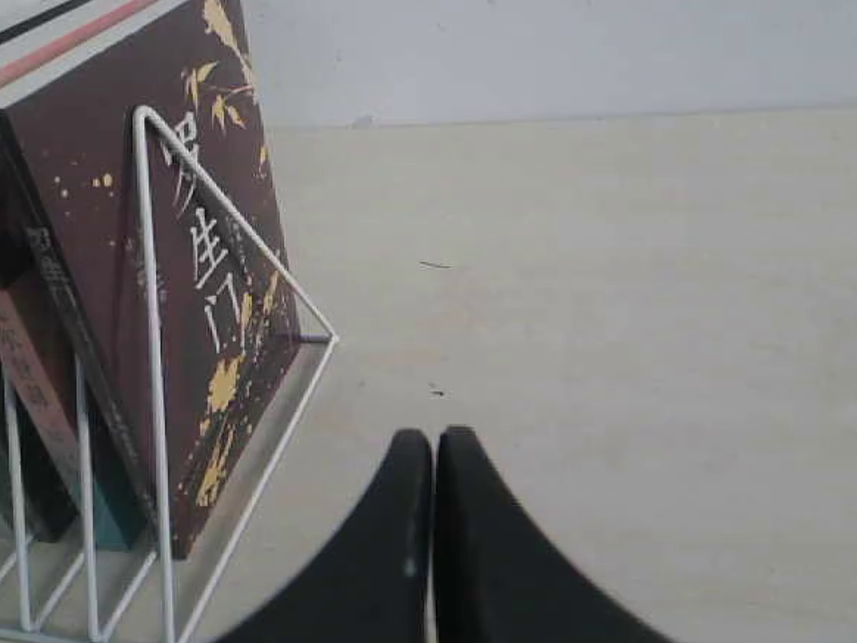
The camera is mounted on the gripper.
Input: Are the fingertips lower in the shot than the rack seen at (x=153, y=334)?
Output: yes
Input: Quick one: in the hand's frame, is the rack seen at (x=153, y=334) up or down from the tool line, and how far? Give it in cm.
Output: 3.5 down
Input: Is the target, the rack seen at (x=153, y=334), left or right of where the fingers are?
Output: left
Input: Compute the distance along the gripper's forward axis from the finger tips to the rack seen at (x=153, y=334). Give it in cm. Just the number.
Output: 13.7
